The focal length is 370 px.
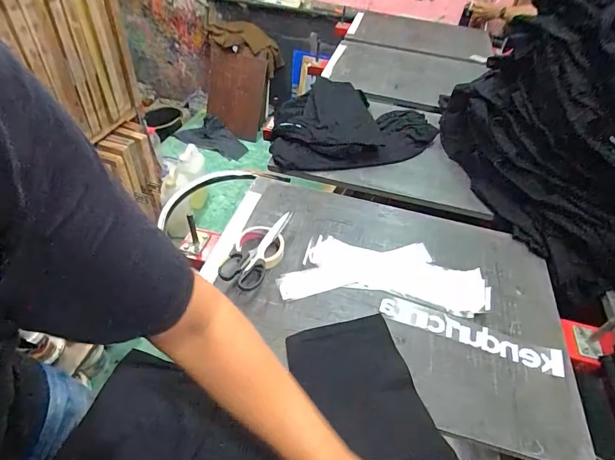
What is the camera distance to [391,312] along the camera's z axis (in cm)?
64.0

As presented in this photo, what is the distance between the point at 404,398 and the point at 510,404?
0.524 ft

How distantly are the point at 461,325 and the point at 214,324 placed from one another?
1.515ft

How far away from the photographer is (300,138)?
970 mm

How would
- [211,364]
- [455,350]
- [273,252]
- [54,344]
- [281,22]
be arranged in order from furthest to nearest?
[281,22] → [54,344] → [273,252] → [455,350] → [211,364]

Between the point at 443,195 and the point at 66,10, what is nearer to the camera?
the point at 443,195

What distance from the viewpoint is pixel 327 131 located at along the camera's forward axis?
3.149ft

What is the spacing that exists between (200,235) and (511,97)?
79.6cm

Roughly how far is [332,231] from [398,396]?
340 mm

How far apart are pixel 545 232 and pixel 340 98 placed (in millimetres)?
635

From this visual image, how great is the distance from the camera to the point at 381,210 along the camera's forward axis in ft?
2.727

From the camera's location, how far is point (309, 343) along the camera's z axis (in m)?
0.588

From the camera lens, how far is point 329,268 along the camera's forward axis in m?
0.692

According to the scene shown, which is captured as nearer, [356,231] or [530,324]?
[530,324]

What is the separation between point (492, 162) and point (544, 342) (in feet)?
1.462

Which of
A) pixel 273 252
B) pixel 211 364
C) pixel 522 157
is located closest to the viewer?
pixel 211 364

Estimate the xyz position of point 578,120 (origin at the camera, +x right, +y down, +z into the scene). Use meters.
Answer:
(0.536, -0.217, 0.725)

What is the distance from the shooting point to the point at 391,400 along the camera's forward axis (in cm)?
54.1

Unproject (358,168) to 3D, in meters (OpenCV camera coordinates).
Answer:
(0.131, -0.158, 0.933)

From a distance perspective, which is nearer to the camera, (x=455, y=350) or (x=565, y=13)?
(x=455, y=350)

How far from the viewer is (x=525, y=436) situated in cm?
51.7

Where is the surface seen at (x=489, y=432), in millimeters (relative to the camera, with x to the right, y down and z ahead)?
(258, 288, 519)

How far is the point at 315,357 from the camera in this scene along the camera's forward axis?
57.5cm
